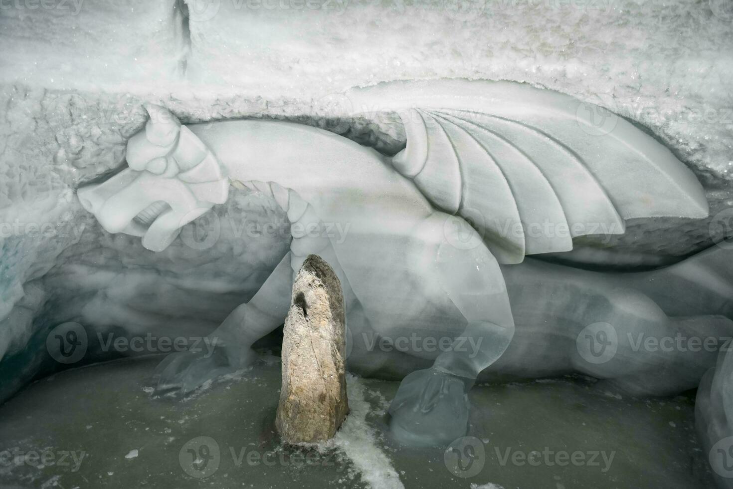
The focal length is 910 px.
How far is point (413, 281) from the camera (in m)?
3.989
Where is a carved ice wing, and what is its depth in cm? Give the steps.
Location: (531, 162)
Opposite edges: (355, 106), (706, 209)
Size in pixels = √((706 - 355)² + (209 - 106)²) = 366 px
Actual size ≈ 153.6 cm
Distance = focal length × actual size / size in pixels = 910 × 153.6 / 366 = 381.9 cm
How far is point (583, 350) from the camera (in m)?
4.179
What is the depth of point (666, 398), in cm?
420.1
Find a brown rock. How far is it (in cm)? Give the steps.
Location: (313, 357)
Opposite edges: (309, 440), (319, 257)
Size in pixels = √((319 - 309)² + (440 - 257)²) = 183 px
Actual size ≈ 71.3 cm
Distance = focal length × actual size / size in pixels = 910 × 71.3 / 183 = 354.6 cm
